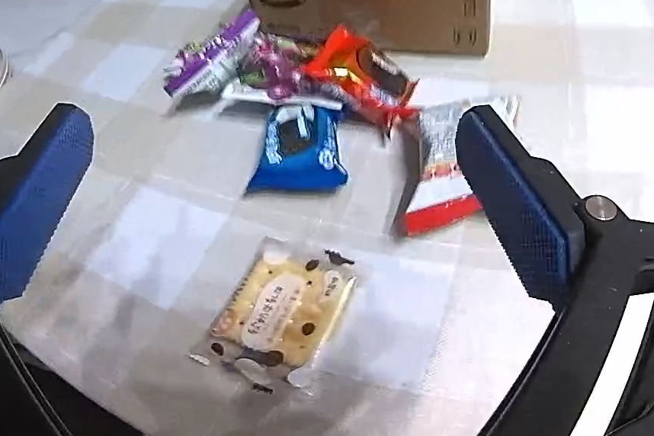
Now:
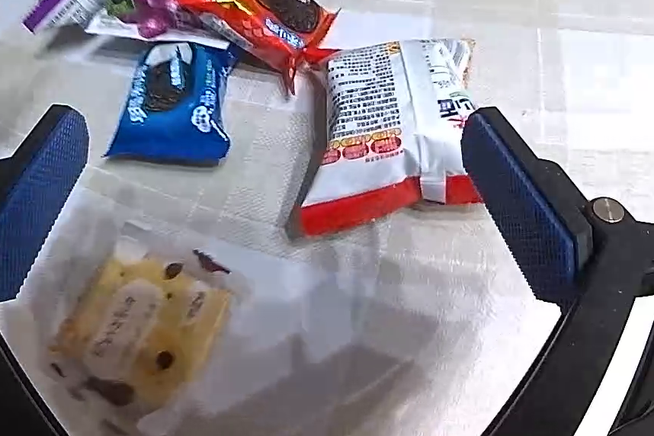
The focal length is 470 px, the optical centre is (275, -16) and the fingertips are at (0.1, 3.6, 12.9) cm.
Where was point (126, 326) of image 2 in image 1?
[276, 308]
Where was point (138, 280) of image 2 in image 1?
[284, 274]
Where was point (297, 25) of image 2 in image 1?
[392, 90]
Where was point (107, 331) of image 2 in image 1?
[261, 313]
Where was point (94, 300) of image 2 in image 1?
[248, 292]
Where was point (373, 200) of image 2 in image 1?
[456, 205]
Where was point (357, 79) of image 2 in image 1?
[440, 125]
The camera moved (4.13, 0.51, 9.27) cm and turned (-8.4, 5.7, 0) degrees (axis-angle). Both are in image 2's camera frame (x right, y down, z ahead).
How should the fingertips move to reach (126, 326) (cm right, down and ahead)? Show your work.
In image 1: (276, 308)
Lens distortion: too large to triangulate
Estimated depth ~ 15.3 cm
Right of the camera ~ -6.3 cm
Down from the camera ~ 14.5 cm
From the fingertips = (right, down, depth) - fingertips = (-6.3, 14.5, 15.3) - (0.1, 3.6, 12.9) = (-6.4, 10.9, 2.4) cm
Between the fingers? no
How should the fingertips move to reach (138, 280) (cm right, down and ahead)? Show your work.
In image 1: (284, 274)
Lens distortion: too large to triangulate
Estimated depth ~ 17.1 cm
Right of the camera ~ -6.1 cm
Down from the camera ~ 13.0 cm
From the fingertips = (right, down, depth) - fingertips = (-6.1, 13.0, 17.1) - (0.1, 3.6, 12.9) = (-6.2, 9.4, 4.2) cm
Between the fingers? no
